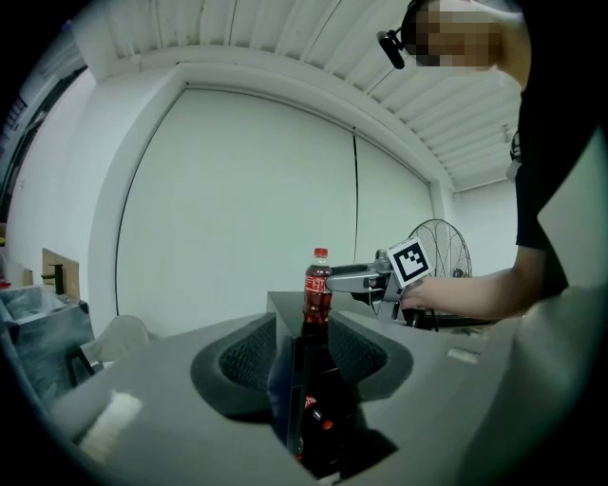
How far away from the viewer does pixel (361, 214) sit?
~120.0 centimeters
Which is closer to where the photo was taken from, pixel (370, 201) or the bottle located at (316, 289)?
the bottle located at (316, 289)
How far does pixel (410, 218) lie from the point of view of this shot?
~153.3 centimeters
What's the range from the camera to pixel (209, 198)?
~75.4 centimeters
